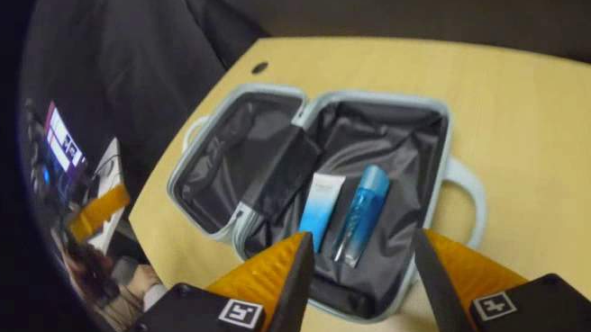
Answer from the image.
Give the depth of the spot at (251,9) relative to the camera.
0.600 m
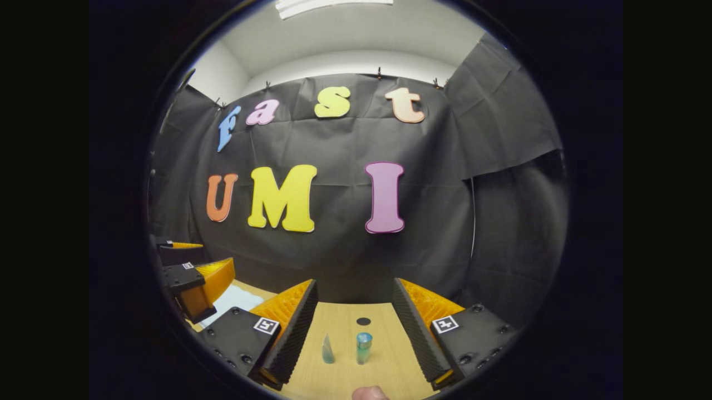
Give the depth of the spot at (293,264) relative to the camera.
0.765 m
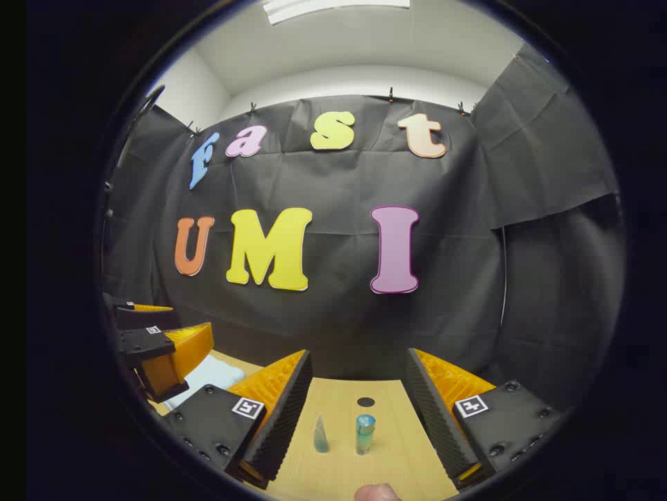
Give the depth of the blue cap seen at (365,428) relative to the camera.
0.323 m
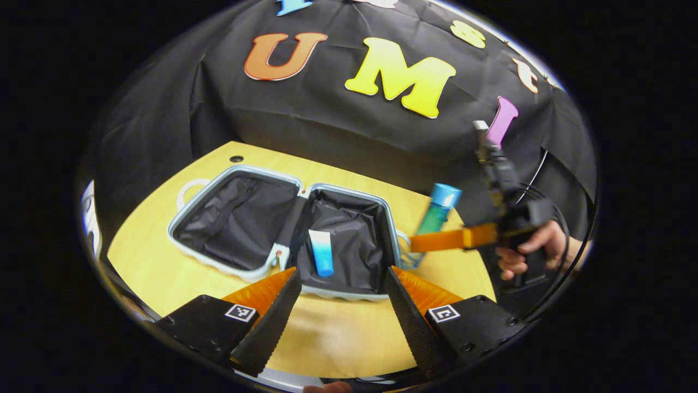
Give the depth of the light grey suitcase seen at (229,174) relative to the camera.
0.376 m
